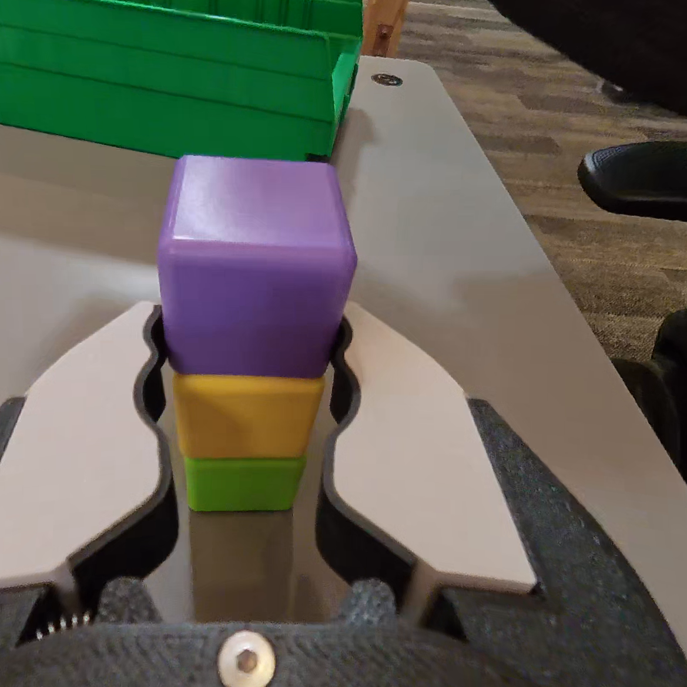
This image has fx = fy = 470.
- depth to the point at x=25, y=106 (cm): 32.4
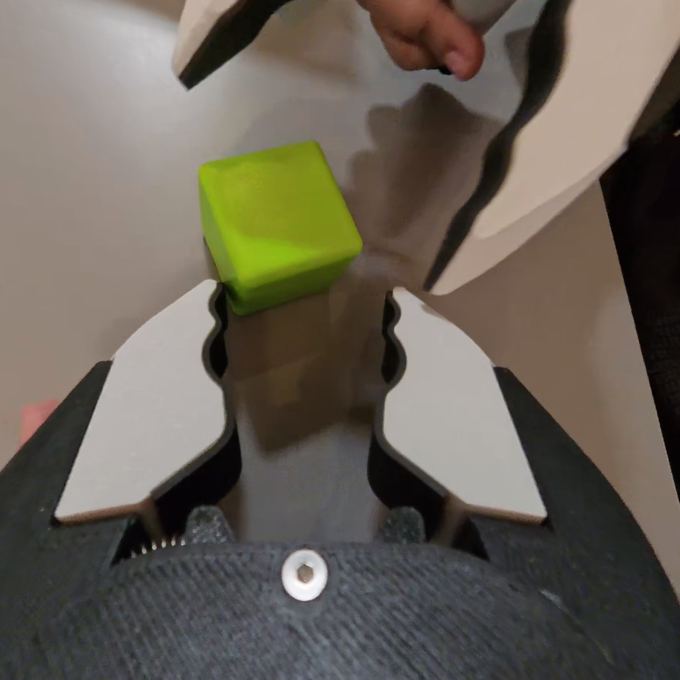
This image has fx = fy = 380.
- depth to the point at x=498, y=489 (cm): 6.9
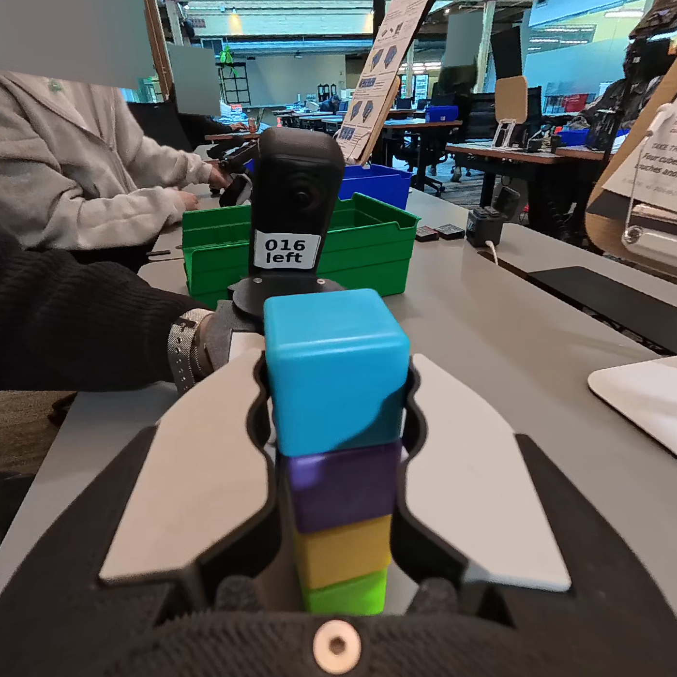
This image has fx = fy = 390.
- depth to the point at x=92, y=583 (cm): 5.7
